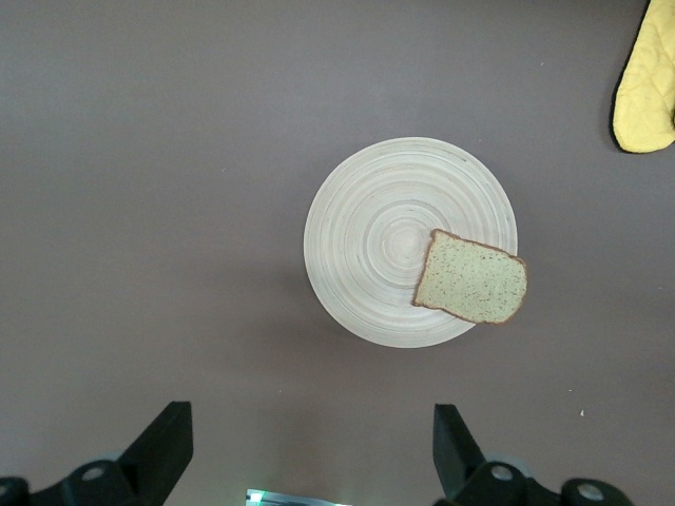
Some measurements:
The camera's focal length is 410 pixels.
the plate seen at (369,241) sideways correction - Right by 5.2 centimetres
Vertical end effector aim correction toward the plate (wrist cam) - Up
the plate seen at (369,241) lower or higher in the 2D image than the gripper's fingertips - Higher
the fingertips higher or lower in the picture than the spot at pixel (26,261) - Lower
